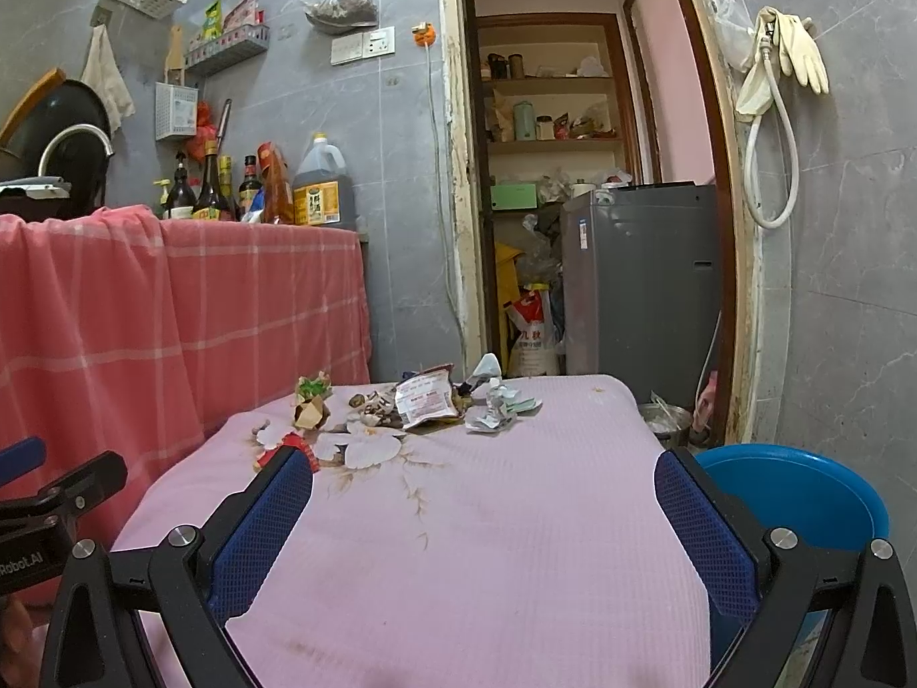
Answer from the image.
**Splitting the image down the middle and listing items per half, on which half's list, right or left, does the blue basin at (795, 498) not appear?
[A] left
[B] right**
A

**If the image were flipped top to bottom before planning, on which side, right or left, would the blue basin at (795, 498) appear?
[A] left
[B] right**
B

